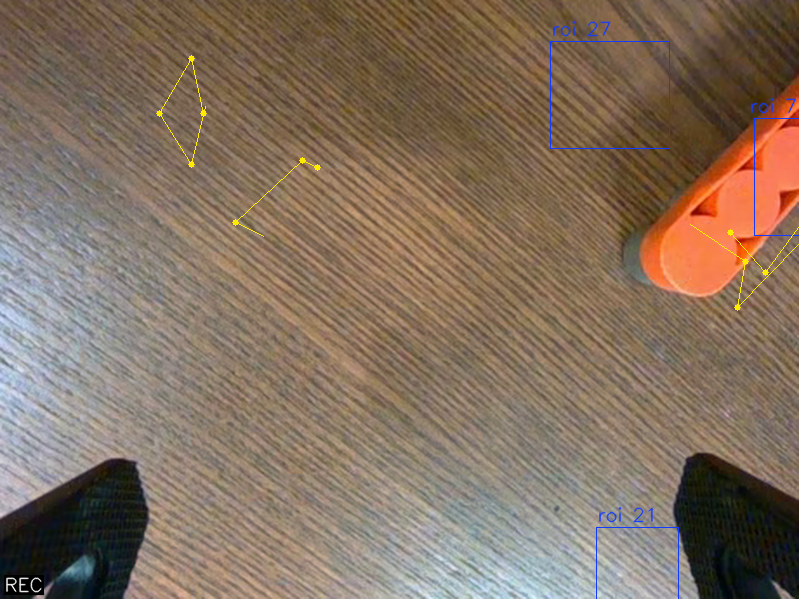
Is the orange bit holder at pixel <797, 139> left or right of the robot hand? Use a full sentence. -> From the hand's current position, the orange bit holder at pixel <797, 139> is to the right.
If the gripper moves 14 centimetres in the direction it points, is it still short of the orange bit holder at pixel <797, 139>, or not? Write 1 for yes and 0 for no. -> 0
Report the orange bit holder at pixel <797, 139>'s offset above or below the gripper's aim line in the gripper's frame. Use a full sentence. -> Relative to where the jaws point in the wrist view, the orange bit holder at pixel <797, 139> is 4.7 centimetres up.
